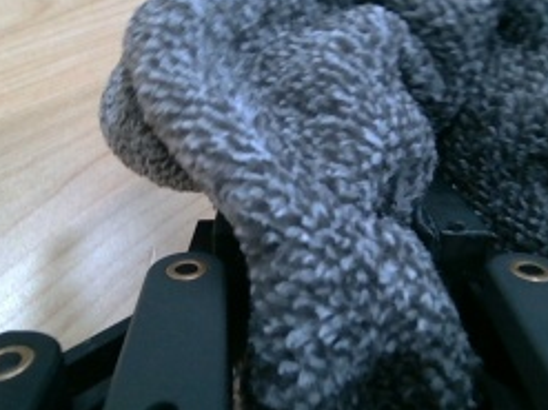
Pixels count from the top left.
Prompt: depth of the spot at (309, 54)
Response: It's about 3.3 inches away.

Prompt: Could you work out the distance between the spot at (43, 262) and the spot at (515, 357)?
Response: Just about 6.0 inches.

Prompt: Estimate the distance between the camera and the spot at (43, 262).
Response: Somewhere near 6.6 inches.

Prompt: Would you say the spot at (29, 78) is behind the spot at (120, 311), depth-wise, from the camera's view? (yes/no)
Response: yes

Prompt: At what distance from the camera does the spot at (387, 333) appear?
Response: 2.8 inches or so.

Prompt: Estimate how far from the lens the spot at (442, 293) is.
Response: 2.9 inches from the camera.

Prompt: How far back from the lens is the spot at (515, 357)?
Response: That's 2.5 inches.

